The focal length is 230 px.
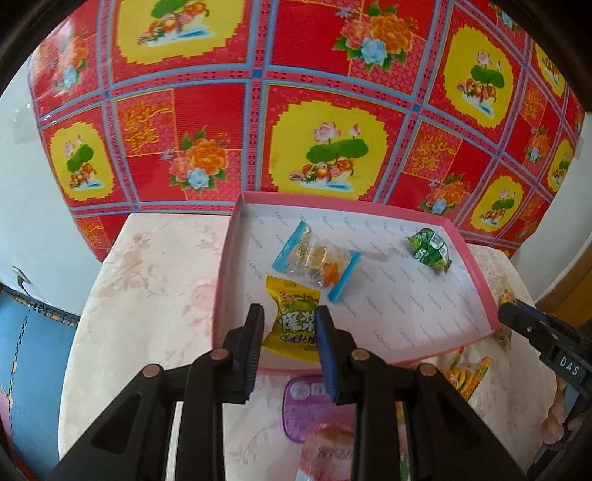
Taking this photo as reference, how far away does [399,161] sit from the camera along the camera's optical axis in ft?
0.667

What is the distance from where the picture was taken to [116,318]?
5.79 inches

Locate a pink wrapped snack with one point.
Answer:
[328,451]

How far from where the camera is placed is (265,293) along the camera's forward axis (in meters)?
0.186

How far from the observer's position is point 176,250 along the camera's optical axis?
0.205 meters

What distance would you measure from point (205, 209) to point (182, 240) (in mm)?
52

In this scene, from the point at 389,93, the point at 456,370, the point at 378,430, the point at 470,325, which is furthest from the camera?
the point at 470,325

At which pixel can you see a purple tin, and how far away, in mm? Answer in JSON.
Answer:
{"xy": [303, 411], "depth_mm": 116}

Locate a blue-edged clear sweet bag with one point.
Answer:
(318, 263)

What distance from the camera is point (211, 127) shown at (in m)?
0.174

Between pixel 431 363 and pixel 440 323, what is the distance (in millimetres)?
46

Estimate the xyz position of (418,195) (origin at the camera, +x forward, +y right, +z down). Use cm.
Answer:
(23.6, 16.0, -6.9)

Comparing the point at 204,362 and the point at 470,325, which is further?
the point at 470,325

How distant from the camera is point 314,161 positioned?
208 mm

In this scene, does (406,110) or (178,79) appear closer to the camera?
(178,79)

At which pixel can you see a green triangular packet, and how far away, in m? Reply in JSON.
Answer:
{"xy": [429, 249], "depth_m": 0.216}

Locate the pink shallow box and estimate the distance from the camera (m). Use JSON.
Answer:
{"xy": [477, 281], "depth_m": 0.199}

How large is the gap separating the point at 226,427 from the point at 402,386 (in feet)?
0.388

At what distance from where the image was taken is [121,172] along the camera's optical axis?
19.2cm

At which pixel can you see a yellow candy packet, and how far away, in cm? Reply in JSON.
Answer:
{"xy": [292, 319], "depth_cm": 11.5}

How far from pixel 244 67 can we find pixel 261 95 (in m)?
0.031

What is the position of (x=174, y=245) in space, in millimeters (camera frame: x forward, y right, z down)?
(209, -114, -7)

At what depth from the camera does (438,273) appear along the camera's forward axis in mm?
227
